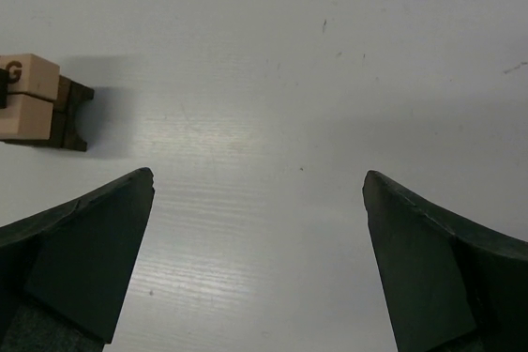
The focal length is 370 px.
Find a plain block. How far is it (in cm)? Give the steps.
Position in the image: (25, 118)
Opposite edges: (18, 139), (20, 94)
Apparent size = sqrt((20 - 18)^2 + (139 - 94)^2) = 45 px
Physical size: about 3.3 cm
Distance from the camera = focal length * physical size / apparent size = 370 * 3.3 / 45 = 27.1 cm
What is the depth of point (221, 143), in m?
0.311
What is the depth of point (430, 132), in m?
0.280
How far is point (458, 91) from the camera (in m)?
0.281
